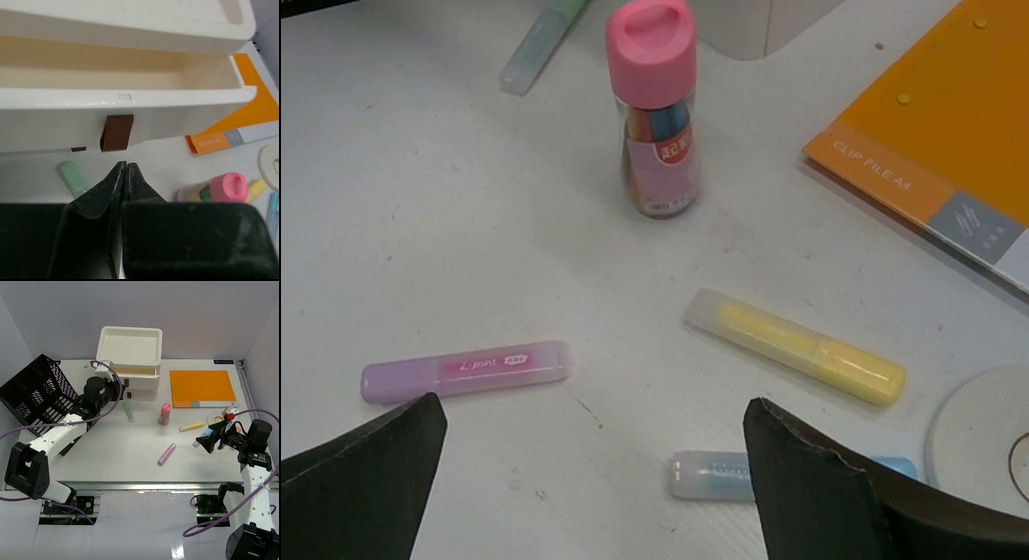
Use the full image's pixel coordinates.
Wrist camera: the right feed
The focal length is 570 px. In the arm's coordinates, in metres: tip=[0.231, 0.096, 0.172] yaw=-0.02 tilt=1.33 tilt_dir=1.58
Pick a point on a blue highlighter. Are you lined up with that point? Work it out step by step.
Blue highlighter: at (711, 475)
Going straight down, the gripper lands at: (636, 510)
Error right in the image ≈ 0.039 m
Error up in the image ≈ 0.016 m
Image right, in the arm's axes = (cos(yaw), sin(yaw)) = (cos(-0.02), sin(-0.02)) = (1.000, -0.020)
Image up, in the arm's axes = (-sin(yaw), cos(yaw)) = (0.020, 1.000)
Move = error right × image right + error up × image up = 0.039 × (1.000, -0.020) + 0.016 × (0.020, 1.000) = (0.039, 0.015) m
Goal = tip + move = (0.231, 0.096) + (0.039, 0.015) = (0.270, 0.111) m
Distance to move = √(0.039² + 0.015²) = 0.042 m
Lined up (within 0.02 m)? 0.042 ≥ 0.02, so no
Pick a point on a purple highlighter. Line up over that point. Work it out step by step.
Purple highlighter: at (465, 372)
Going straight down, the gripper lands at: (636, 510)
Error right in the image ≈ -0.095 m
Error up in the image ≈ 0.074 m
Image right, in the arm's axes = (cos(yaw), sin(yaw)) = (cos(-0.02), sin(-0.02)) = (1.000, -0.020)
Image up, in the arm's axes = (-sin(yaw), cos(yaw)) = (0.020, 1.000)
Move = error right × image right + error up × image up = -0.095 × (1.000, -0.020) + 0.074 × (0.020, 1.000) = (-0.094, 0.076) m
Goal = tip + move = (0.231, 0.096) + (-0.094, 0.076) = (0.137, 0.172) m
Distance to move = √((-0.094)² + 0.076²) = 0.121 m
Lined up before the move (within 0.02 m)? 0.121 ≥ 0.02, so no
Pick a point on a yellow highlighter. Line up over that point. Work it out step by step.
Yellow highlighter: at (795, 344)
Going straight down, the gripper lands at: (636, 510)
Error right in the image ≈ 0.086 m
Error up in the image ≈ 0.082 m
Image right, in the arm's axes = (cos(yaw), sin(yaw)) = (cos(-0.02), sin(-0.02)) = (1.000, -0.020)
Image up, in the arm's axes = (-sin(yaw), cos(yaw)) = (0.020, 1.000)
Move = error right × image right + error up × image up = 0.086 × (1.000, -0.020) + 0.082 × (0.020, 1.000) = (0.088, 0.080) m
Goal = tip + move = (0.231, 0.096) + (0.088, 0.080) = (0.319, 0.176) m
Distance to move = √(0.088² + 0.080²) = 0.119 m
Lined up before the move (within 0.02 m)? 0.119 ≥ 0.02, so no
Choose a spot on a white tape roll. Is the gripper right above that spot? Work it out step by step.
White tape roll: at (1007, 442)
Going straight down, the gripper lands at: (636, 510)
Error right in the image ≈ 0.183 m
Error up in the image ≈ 0.028 m
Image right, in the arm's axes = (cos(yaw), sin(yaw)) = (cos(-0.02), sin(-0.02)) = (1.000, -0.020)
Image up, in the arm's axes = (-sin(yaw), cos(yaw)) = (0.020, 1.000)
Move = error right × image right + error up × image up = 0.183 × (1.000, -0.020) + 0.028 × (0.020, 1.000) = (0.184, 0.024) m
Goal = tip + move = (0.231, 0.096) + (0.184, 0.024) = (0.415, 0.120) m
Distance to move = √(0.184² + 0.024²) = 0.186 m
Lined up (within 0.02 m)? 0.186 ≥ 0.02, so no
